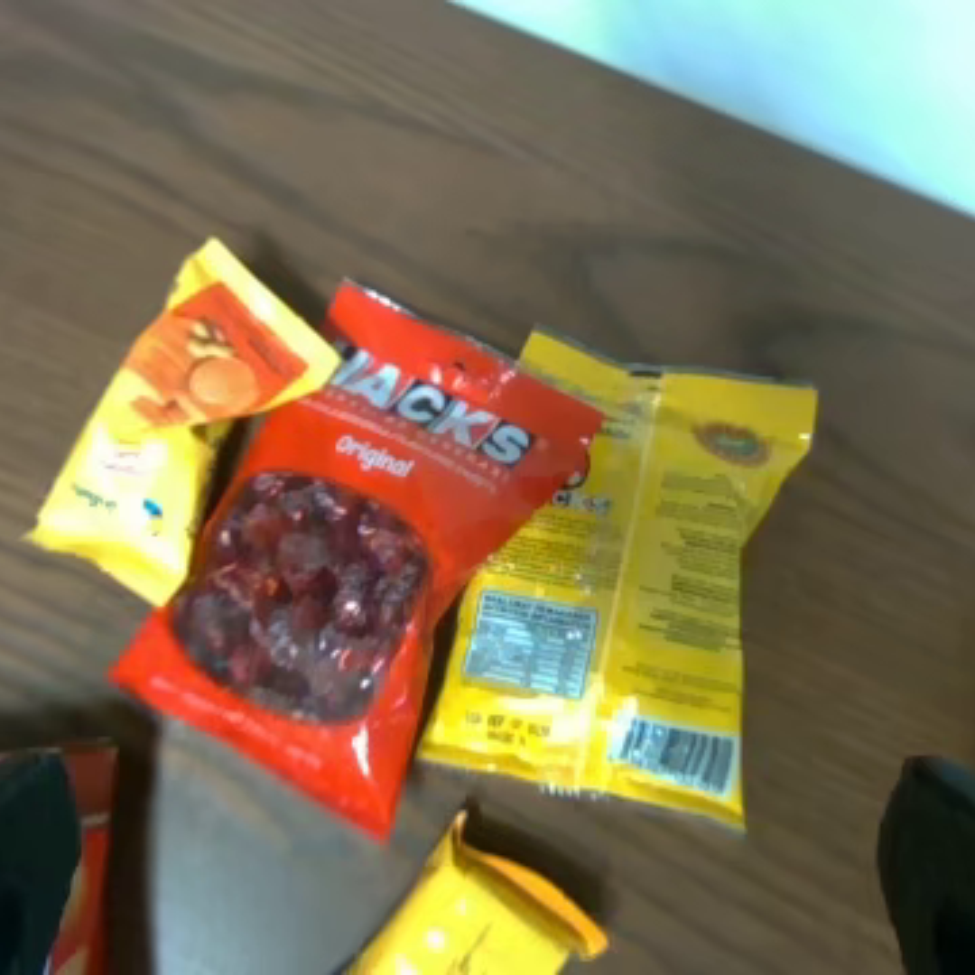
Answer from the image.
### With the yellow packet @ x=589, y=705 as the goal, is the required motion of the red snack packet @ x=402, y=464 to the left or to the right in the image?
right

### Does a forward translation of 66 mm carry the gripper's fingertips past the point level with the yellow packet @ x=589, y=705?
no

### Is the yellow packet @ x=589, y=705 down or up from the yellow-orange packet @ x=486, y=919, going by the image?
up

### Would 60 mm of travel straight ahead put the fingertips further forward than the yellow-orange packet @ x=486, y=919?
no

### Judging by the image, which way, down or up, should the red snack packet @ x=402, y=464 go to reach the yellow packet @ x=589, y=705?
down

